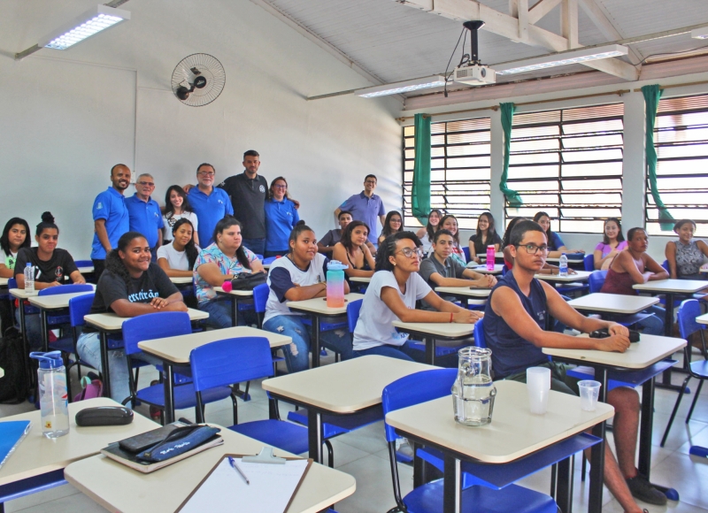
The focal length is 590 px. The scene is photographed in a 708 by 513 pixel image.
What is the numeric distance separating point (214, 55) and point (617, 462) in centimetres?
673

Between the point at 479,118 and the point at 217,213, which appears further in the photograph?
the point at 479,118

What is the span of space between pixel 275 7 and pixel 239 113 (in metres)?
1.55

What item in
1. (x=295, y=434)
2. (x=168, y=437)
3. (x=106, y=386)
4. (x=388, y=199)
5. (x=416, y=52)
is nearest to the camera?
(x=168, y=437)

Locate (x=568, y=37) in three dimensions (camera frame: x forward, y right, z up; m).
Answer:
(6.59, 2.39, 2.44)

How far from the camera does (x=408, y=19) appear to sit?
24.4 ft

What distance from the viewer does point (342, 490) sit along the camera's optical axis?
4.27 feet

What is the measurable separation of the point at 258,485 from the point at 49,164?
5818 mm

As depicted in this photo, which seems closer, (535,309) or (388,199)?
(535,309)

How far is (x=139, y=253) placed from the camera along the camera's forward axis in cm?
351

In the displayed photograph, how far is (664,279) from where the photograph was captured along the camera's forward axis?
5.31 metres

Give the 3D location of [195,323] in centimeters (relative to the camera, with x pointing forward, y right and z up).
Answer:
(380, -102, -43)

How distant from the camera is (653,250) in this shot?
301 inches

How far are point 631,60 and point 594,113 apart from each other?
865mm

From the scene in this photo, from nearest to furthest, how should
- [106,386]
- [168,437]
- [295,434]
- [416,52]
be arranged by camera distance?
1. [168,437]
2. [295,434]
3. [106,386]
4. [416,52]

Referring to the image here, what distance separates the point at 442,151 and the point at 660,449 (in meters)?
7.26

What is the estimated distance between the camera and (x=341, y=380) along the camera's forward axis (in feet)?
6.95

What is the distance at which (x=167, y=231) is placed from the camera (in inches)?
262

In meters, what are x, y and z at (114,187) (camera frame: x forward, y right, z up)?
(6.06, -2.45, 0.71)

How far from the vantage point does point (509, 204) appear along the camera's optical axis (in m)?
8.96

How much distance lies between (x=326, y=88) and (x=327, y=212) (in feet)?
6.14

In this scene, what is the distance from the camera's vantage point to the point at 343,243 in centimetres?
538

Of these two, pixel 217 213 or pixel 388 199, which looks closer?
pixel 217 213
